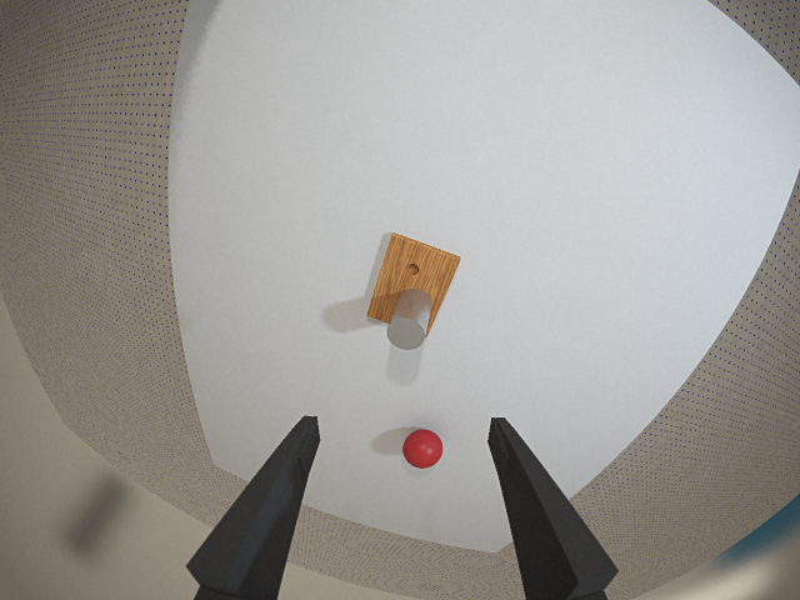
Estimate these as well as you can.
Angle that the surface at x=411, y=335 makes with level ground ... 0 degrees
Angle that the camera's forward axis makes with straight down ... 31 degrees
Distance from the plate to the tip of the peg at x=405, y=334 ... 2.2 inches
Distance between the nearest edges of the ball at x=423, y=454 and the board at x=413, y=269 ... 6.0 inches
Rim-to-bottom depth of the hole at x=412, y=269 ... 0.2 inches
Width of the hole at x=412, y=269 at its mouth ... 0.5 inches
